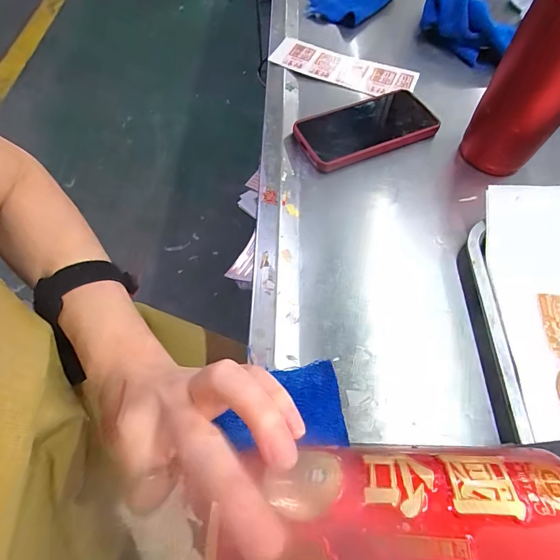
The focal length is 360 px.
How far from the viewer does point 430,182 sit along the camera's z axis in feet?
1.378

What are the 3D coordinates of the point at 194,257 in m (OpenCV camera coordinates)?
(-0.283, -0.074, 1.201)

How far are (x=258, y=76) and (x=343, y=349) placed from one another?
169.6cm

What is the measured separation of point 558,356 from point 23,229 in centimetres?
46.4

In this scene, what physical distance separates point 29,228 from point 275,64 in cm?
39.7

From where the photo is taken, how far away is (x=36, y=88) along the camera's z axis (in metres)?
1.599

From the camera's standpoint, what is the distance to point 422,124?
1.464ft

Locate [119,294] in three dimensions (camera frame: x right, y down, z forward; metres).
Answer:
(-0.127, 0.012, 0.287)

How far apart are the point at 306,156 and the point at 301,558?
14.91 inches

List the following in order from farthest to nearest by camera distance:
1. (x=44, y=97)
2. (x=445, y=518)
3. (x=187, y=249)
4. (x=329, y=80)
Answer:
(x=44, y=97) > (x=187, y=249) > (x=329, y=80) > (x=445, y=518)

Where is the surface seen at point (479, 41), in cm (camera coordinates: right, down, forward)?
(28.9, -34.5, 52.5)

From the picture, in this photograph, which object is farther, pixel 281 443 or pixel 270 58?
pixel 270 58

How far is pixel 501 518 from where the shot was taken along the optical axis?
0.145m

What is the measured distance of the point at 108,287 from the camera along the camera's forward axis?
11.25 inches

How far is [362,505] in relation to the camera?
0.522 ft

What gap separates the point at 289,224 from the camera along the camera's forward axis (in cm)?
38.2

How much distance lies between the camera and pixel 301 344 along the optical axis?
32.2 cm

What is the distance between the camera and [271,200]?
15.45 inches

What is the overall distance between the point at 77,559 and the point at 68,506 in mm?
37

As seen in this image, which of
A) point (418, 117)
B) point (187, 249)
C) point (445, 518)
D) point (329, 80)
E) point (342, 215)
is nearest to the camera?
point (445, 518)

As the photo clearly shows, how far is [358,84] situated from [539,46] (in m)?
0.225

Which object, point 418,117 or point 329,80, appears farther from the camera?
point 329,80

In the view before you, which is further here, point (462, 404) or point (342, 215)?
point (342, 215)
